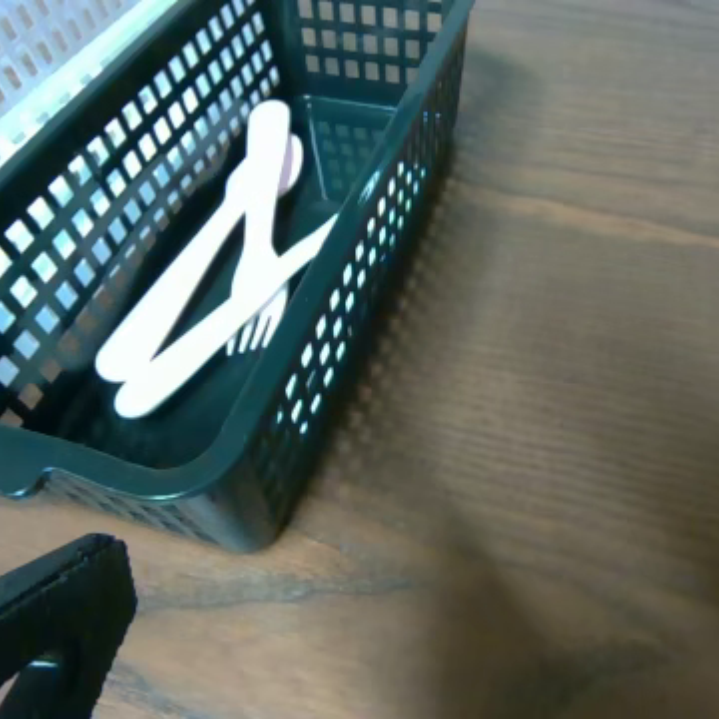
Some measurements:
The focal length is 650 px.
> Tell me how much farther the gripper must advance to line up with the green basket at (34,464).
That'd be 51 millimetres.
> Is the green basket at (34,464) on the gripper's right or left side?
Easy: left.
